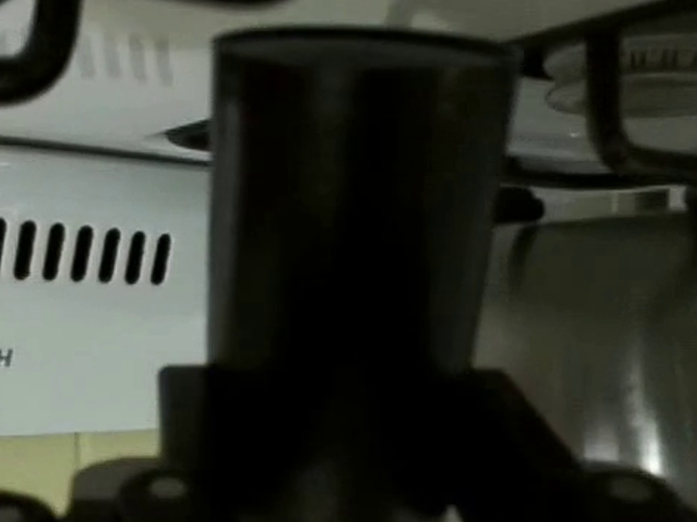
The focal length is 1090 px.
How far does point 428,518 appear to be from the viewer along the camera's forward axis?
158 mm

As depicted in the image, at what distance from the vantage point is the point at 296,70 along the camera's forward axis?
0.136 m

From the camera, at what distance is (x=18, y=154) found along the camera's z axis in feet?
1.129

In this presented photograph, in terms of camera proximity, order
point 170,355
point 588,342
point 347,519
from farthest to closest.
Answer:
1. point 170,355
2. point 588,342
3. point 347,519

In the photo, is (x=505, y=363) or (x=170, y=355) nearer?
(x=505, y=363)

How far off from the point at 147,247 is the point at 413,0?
20.8 centimetres

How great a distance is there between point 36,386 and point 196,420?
0.250 m

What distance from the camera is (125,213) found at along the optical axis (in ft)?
1.233

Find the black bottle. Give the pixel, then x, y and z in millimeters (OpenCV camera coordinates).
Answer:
(358, 213), at (1, -6, 139)

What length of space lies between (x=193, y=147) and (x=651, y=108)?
0.453ft

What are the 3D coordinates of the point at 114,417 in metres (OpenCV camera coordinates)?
(-0.088, 0.059, 0.401)

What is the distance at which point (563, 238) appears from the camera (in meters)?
0.294

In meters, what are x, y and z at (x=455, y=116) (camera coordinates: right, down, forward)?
(0.012, -0.018, 0.140)

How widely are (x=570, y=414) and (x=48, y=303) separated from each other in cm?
18.3

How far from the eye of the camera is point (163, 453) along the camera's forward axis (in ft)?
0.456

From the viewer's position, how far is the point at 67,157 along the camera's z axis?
0.356 meters

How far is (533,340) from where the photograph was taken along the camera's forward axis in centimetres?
28.2

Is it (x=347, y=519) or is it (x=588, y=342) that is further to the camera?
(x=588, y=342)
